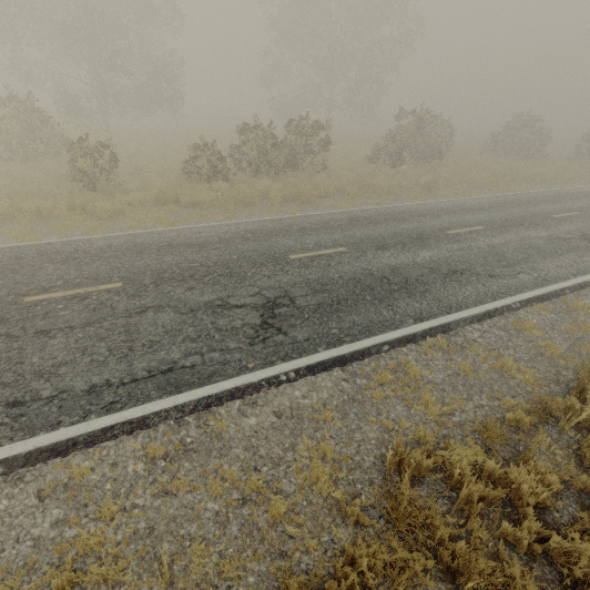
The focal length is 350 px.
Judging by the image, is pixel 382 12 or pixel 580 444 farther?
pixel 382 12

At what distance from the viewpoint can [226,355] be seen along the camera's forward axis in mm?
5720

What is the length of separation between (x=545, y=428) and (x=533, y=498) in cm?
156

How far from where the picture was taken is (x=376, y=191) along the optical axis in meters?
17.5

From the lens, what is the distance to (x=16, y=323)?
5.86m

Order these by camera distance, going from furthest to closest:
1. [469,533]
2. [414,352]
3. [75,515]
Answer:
1. [414,352]
2. [469,533]
3. [75,515]

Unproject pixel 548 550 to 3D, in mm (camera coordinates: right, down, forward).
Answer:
(2631, 2673, 3717)

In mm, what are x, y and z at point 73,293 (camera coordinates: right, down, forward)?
(-4447, -24, 6862)

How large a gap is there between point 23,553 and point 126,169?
19.1m

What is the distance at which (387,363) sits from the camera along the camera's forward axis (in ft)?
20.3

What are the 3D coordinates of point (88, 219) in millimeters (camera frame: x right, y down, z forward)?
(-6744, -2450, 11299)

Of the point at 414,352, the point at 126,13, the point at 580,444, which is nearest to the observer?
the point at 580,444

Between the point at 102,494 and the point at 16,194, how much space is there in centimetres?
1310

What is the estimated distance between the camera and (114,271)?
25.8ft

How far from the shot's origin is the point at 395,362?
6.22m

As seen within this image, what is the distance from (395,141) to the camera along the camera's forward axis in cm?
2317

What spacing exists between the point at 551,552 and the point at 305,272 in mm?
6315

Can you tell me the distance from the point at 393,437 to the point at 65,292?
660 cm

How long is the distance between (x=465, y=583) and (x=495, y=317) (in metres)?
5.66

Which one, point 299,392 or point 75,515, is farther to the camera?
point 299,392

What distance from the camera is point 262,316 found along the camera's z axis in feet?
22.2

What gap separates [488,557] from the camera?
3.60 metres

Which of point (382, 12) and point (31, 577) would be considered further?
point (382, 12)
